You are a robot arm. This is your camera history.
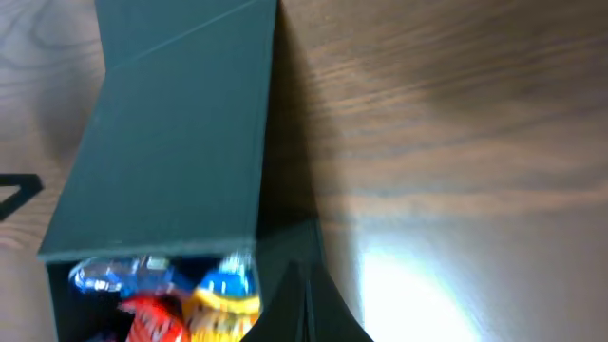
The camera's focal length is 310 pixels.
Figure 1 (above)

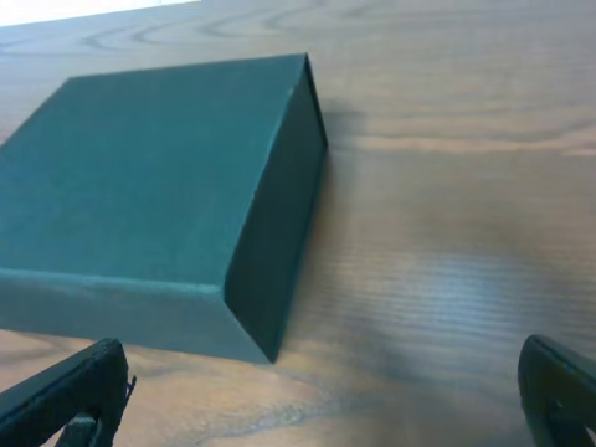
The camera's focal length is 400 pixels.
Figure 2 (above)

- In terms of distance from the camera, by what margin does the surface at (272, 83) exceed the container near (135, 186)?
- About 3.5 centimetres.
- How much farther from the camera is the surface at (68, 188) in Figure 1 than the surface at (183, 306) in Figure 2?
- 6.5 centimetres.
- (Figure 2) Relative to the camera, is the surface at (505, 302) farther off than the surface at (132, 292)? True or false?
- True.
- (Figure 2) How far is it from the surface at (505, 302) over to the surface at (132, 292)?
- About 19.1 centimetres.
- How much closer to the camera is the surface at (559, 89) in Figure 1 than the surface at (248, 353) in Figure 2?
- 5.7 centimetres.
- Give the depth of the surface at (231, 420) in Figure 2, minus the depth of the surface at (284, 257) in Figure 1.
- 4.2 centimetres.
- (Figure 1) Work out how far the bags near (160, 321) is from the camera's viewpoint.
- About 21.5 centimetres.
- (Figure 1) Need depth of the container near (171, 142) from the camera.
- About 20.6 centimetres.
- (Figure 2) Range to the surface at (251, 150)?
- About 21.6 centimetres.
